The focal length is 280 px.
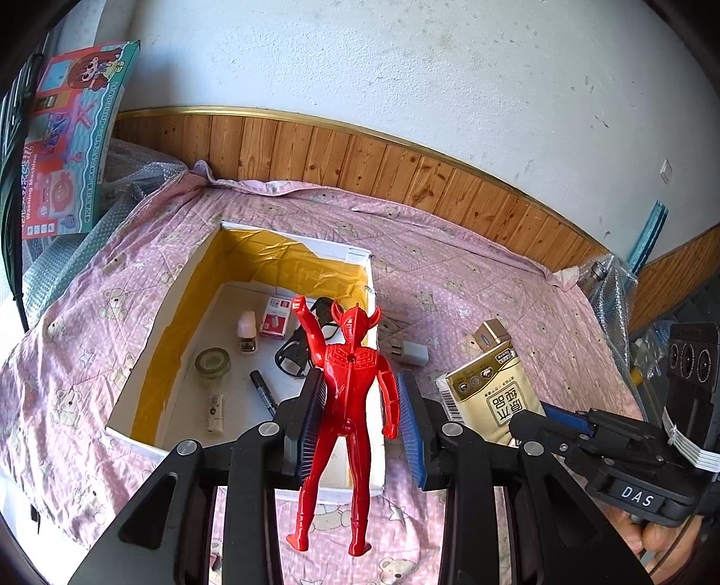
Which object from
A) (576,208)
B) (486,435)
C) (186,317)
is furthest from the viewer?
(576,208)

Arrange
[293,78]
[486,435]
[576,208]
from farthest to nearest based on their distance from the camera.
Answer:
[576,208] > [293,78] > [486,435]

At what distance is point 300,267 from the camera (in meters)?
0.402

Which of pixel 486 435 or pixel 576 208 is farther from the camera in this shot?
pixel 576 208

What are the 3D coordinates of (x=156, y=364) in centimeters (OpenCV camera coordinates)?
(-20.9, 6.1, 22.4)

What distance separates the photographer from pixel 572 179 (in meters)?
0.606

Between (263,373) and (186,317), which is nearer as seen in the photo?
(186,317)

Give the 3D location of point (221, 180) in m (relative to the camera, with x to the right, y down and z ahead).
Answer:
(-0.362, -0.325, 0.606)

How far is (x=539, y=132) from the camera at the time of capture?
528 millimetres

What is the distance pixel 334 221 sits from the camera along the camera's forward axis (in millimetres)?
635

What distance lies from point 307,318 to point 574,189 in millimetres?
946

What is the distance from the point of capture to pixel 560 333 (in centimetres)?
61.6

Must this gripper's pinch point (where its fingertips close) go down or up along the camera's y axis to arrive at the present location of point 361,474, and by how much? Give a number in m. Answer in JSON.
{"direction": "down", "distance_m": 0.035}

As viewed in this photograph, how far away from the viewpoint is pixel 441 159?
61.5 centimetres

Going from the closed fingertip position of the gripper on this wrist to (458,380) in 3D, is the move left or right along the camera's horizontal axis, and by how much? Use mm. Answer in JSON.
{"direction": "right", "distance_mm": 58}

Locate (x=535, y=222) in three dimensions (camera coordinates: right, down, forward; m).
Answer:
(0.556, -0.263, 0.719)

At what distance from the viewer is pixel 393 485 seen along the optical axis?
0.908 ft

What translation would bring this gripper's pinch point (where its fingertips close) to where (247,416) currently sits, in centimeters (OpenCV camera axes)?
(-13.3, 9.8, 15.9)

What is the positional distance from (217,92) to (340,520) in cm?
86.9

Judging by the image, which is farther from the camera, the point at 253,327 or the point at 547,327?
the point at 547,327

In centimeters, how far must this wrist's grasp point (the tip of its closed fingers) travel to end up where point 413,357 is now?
29.2

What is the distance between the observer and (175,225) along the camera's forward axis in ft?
1.558

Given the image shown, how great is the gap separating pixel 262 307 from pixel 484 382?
1.143 ft

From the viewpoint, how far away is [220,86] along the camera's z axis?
0.458 metres

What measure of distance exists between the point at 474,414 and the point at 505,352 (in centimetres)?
4.3

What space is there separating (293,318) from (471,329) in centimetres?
33.9

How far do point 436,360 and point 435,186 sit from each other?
1.559 ft
